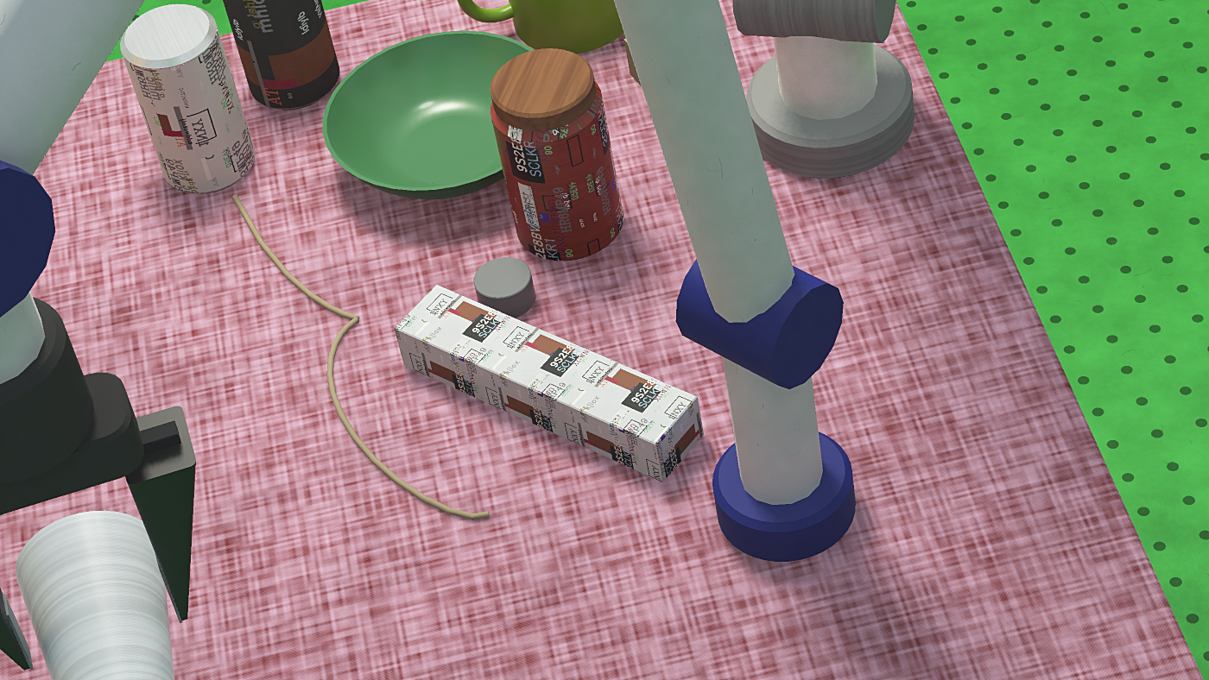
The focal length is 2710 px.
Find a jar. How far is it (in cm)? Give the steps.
Pixel: (556, 154)
Endpoints: (535, 50), (577, 259)
Size in the image = √((577 - 535)² + (259 - 50)²) = 213 px
True size ≈ 14.1 cm
Distance from the camera = focal length × true size / size in the image = 2710 × 14.1 / 213 = 179.4 cm
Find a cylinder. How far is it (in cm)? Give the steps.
Pixel: (505, 286)
Endpoints: (477, 294), (532, 282)
Size in the image = √((532 - 477)² + (294 - 282)²) = 56 px
True size ≈ 3.6 cm
Distance from the camera = focal length × true size / size in the image = 2710 × 3.6 / 56 = 174.2 cm
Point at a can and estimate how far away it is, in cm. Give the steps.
Pixel: (188, 98)
Endpoints: (142, 114), (234, 83)
Size in the image = √((234 - 142)² + (114 - 83)²) = 97 px
True size ≈ 6.5 cm
Distance from the camera = focal length × true size / size in the image = 2710 × 6.5 / 97 = 181.6 cm
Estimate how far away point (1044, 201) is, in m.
2.948
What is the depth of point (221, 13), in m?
3.379
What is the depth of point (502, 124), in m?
1.715
